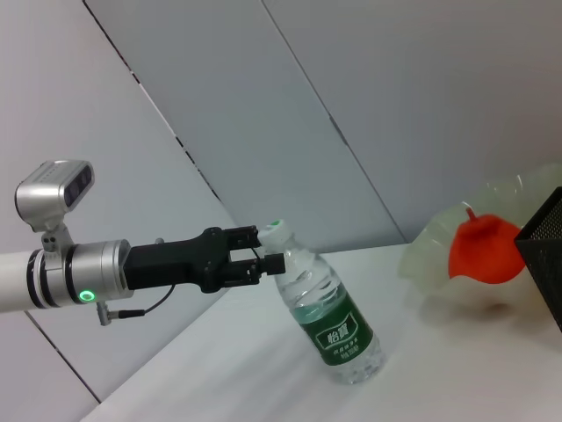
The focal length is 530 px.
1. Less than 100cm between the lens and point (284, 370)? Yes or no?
Yes
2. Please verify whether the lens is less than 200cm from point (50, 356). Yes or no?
Yes
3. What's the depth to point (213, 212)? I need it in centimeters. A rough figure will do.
109
